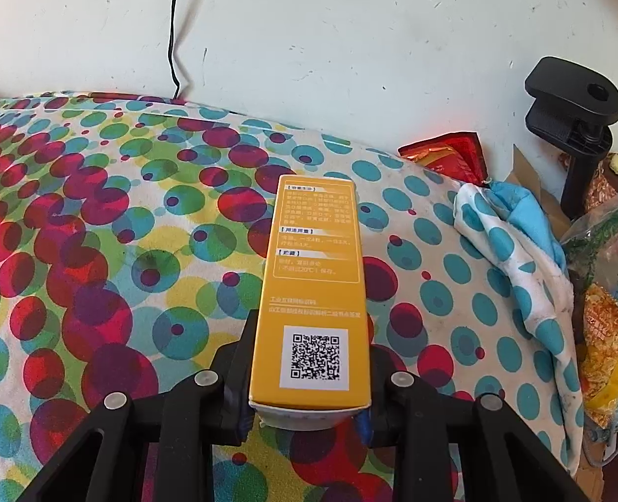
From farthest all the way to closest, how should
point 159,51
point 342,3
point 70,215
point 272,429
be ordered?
point 159,51
point 342,3
point 70,215
point 272,429

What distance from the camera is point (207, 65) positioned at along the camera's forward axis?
8.04 inches

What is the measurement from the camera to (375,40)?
0.605 feet

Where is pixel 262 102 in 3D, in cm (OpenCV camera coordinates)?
(-3.9, -12.4, 23.1)

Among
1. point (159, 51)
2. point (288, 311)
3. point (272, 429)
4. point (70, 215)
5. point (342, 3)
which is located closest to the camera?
point (288, 311)

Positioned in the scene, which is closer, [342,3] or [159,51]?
[342,3]

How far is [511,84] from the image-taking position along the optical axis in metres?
0.19

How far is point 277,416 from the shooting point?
74 mm

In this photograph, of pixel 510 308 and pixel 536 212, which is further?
pixel 536 212

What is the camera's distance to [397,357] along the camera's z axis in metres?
0.14

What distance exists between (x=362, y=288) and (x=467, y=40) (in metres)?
0.22

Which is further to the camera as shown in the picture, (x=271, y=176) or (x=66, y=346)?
(x=271, y=176)

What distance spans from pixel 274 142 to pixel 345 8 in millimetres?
118

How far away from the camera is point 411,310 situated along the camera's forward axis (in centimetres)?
15.5

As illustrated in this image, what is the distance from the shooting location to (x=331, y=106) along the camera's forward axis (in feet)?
0.76

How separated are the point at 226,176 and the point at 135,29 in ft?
0.54

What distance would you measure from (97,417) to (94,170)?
165 mm

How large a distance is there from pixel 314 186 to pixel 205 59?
0.579 feet

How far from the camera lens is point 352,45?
0.621 feet

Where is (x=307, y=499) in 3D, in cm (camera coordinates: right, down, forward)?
(0.0, 9.4, 8.7)

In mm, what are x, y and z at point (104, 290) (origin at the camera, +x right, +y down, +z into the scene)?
(-94, 19, 116)

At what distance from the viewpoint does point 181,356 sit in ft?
0.36

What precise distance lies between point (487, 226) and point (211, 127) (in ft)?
0.71
